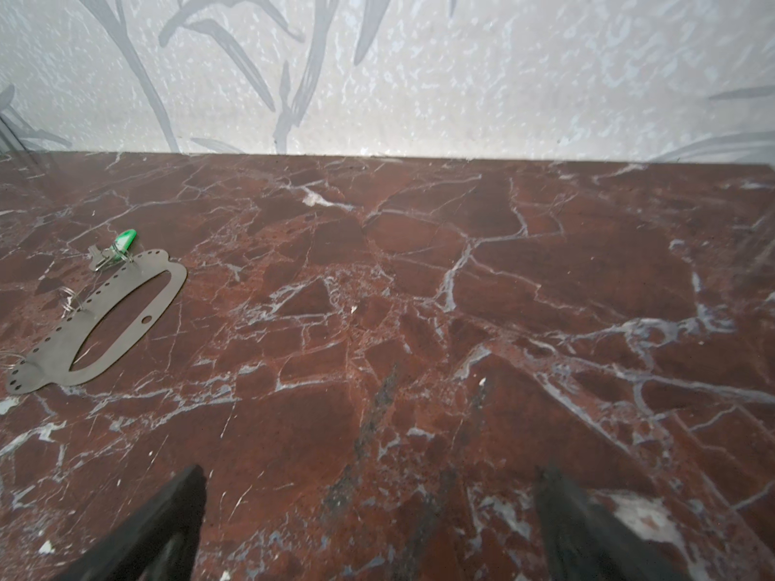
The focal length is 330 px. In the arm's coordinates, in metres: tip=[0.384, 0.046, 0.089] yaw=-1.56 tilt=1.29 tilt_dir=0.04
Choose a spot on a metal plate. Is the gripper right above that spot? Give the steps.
Metal plate: at (46, 366)
Going straight down, the gripper lands at: (381, 549)
Error right in the picture ≈ -0.247 m
Error up in the picture ≈ 0.111 m
Picture right, in the arm's axes = (cos(yaw), sin(yaw)) = (cos(-1.56), sin(-1.56)) = (0.011, -1.000)
Picture up, in the arm's axes = (-sin(yaw), cos(yaw)) = (1.000, 0.011)
Move = error right · picture right + error up · picture up = -0.247 · (0.011, -1.000) + 0.111 · (1.000, 0.011) = (0.108, 0.248) m
Target = tip + move = (0.384, 0.046) + (0.108, 0.248) = (0.492, 0.294) m
Distance to move = √(0.108² + 0.248²) = 0.270 m
Lined up (within 0.02 m)? 0.270 ≥ 0.02, so no
